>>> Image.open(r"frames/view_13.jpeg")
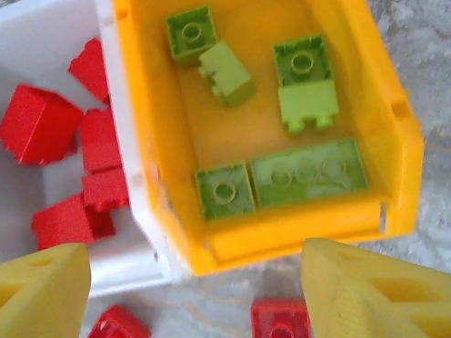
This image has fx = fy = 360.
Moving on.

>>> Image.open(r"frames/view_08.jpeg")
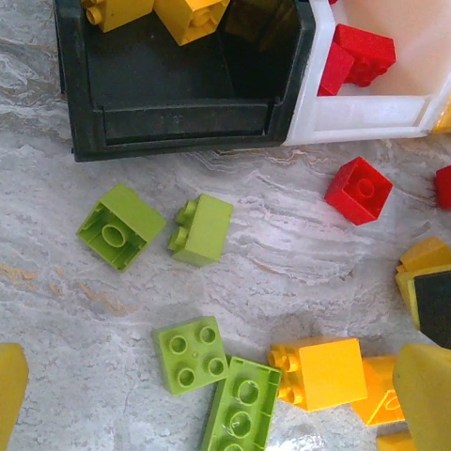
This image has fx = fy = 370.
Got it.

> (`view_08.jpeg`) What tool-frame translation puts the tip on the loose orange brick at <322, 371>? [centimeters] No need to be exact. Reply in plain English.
Looks like 6 cm to the right, 8 cm down and 7 cm forward.
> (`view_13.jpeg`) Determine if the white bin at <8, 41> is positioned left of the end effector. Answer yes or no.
Yes
